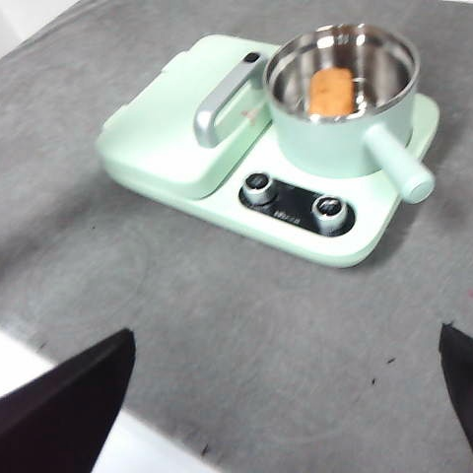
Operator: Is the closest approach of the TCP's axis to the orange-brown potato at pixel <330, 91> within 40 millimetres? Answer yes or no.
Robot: No
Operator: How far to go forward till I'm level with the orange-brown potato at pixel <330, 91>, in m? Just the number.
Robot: 0.357
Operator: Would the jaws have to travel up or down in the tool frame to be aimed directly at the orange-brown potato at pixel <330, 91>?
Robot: up
